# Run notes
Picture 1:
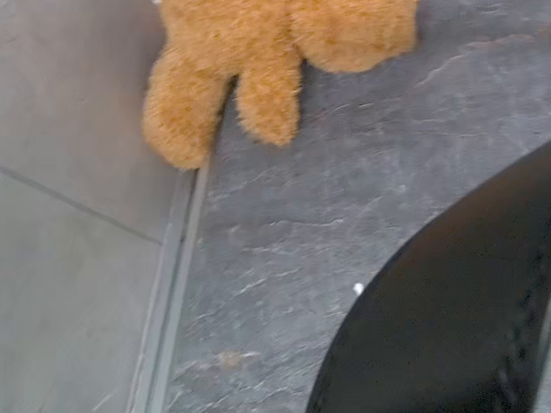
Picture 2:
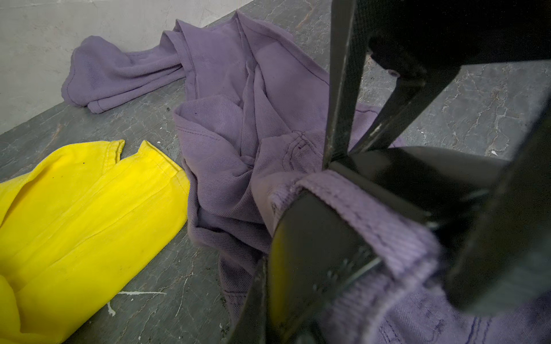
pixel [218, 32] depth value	39 cm
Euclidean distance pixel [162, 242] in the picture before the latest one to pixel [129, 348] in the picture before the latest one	10 cm
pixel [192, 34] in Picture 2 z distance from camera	36 cm
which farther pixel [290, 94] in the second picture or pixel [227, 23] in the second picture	pixel [227, 23] in the second picture
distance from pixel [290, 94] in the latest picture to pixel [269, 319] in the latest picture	27 cm
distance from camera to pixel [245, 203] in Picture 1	40 cm
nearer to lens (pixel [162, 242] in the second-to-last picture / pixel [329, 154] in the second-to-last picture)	pixel [329, 154] in the second-to-last picture
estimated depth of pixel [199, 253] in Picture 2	22 cm
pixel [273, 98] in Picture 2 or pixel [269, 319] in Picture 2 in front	pixel [269, 319] in Picture 2
